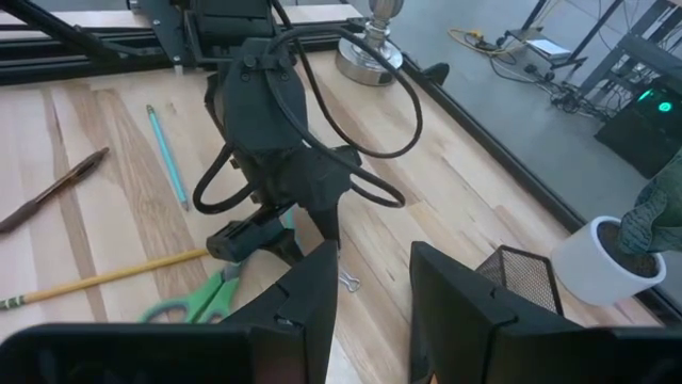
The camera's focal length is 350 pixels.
The forward offset of the thin teal pen from the gripper's fingertips along the tool axis is 32 centimeters.
Relative to the jaws, the side-to-side position of the thin teal pen is 23 centimeters to the left.
